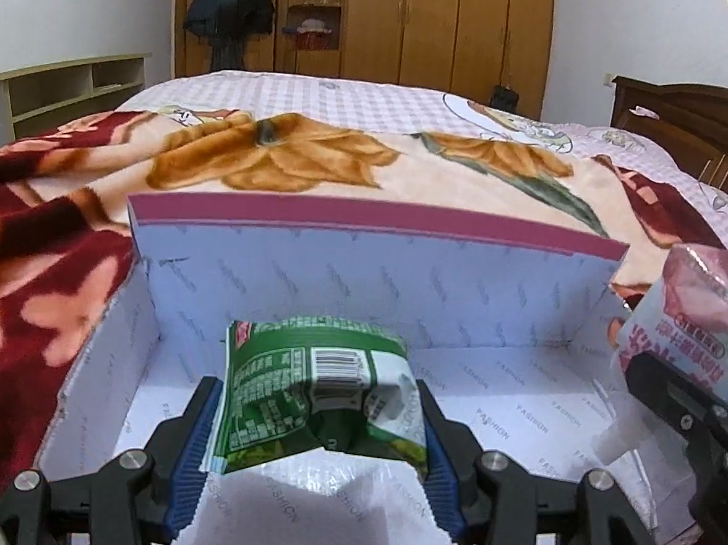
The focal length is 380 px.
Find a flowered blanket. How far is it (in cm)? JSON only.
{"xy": [1, 260], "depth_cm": 22.2}
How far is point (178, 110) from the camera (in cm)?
65.5
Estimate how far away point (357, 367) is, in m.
0.10
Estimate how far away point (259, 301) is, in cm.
19.8
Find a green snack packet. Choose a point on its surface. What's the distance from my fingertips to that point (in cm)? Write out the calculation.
Where the fingertips would meet: pixel (308, 386), depth ≈ 13.1 cm
Green snack packet: pixel (307, 383), depth ≈ 9.2 cm
Ahead = object depth − fingertip depth = 9.2 − 13.1 = -3.9 cm
Right of the fingertips ≈ 0.0 cm
Down from the fingertips ≈ -1.1 cm
Total distance = √(ahead² + right² + down²) = √((-3.9)² + 0.0² + (-1.1)²) = 4.1 cm
